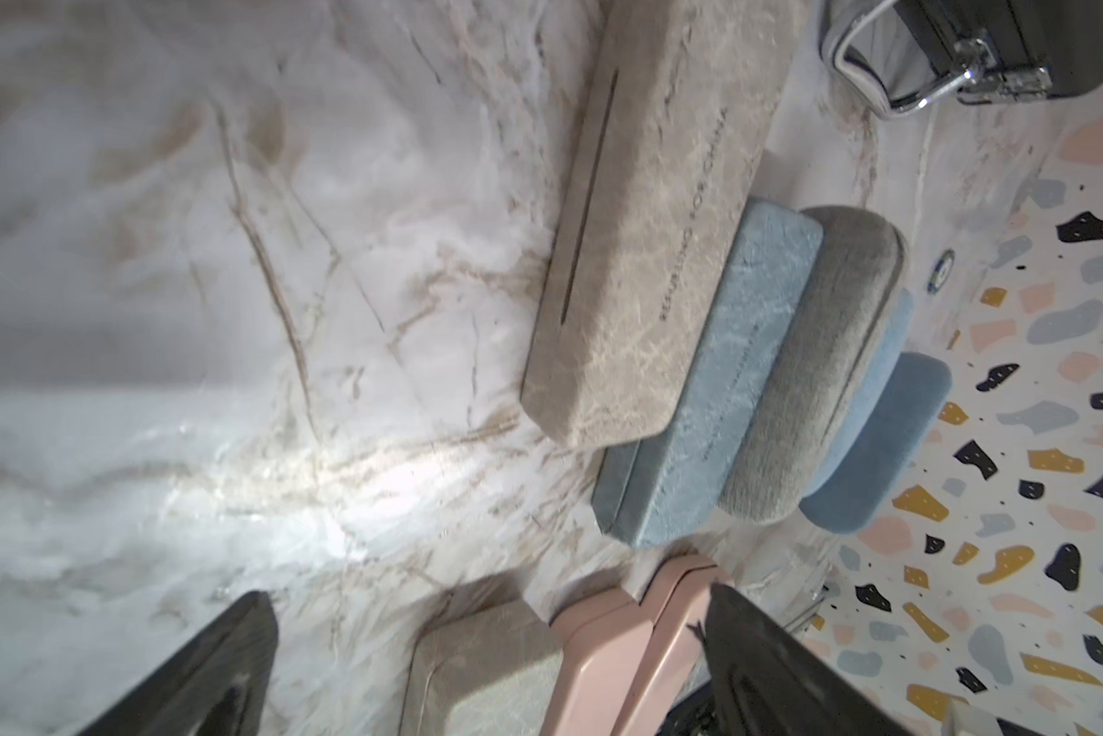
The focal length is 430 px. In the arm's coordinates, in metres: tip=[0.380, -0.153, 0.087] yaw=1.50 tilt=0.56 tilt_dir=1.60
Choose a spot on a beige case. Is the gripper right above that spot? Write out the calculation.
Beige case: at (649, 228)
Going straight down, the gripper lands at: (378, 440)
Offset right in the image ≈ 0.084 m
Offset up in the image ≈ 0.066 m
Image right, in the arm's axes = (cos(yaw), sin(yaw)) = (cos(1.50), sin(1.50)) = (0.071, 0.997)
Image up, in the arm's axes = (-sin(yaw), cos(yaw)) = (-0.997, 0.071)
Move = offset right × image right + offset up × image up = 0.084 × (0.071, 0.997) + 0.066 × (-0.997, 0.071) = (-0.060, 0.088) m
New position = tip + move = (0.380, -0.153) + (-0.060, 0.088) = (0.320, -0.065) m
Distance to move = √((-0.060)² + 0.088²) = 0.107 m
Lined up (within 0.02 m)? 0.107 ≥ 0.02, so no
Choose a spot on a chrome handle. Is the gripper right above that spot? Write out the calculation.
Chrome handle: at (870, 46)
Going straight down, the gripper lands at: (378, 440)
Offset right in the image ≈ 0.274 m
Offset up in the image ≈ 0.134 m
Image right, in the arm's axes = (cos(yaw), sin(yaw)) = (cos(1.50), sin(1.50)) = (0.071, 0.997)
Image up, in the arm's axes = (-sin(yaw), cos(yaw)) = (-0.997, 0.071)
Move = offset right × image right + offset up × image up = 0.274 × (0.071, 0.997) + 0.134 × (-0.997, 0.071) = (-0.114, 0.283) m
New position = tip + move = (0.380, -0.153) + (-0.114, 0.283) = (0.266, 0.130) m
Distance to move = √((-0.114)² + 0.283²) = 0.305 m
Lined up (within 0.02 m)? 0.305 ≥ 0.02, so no
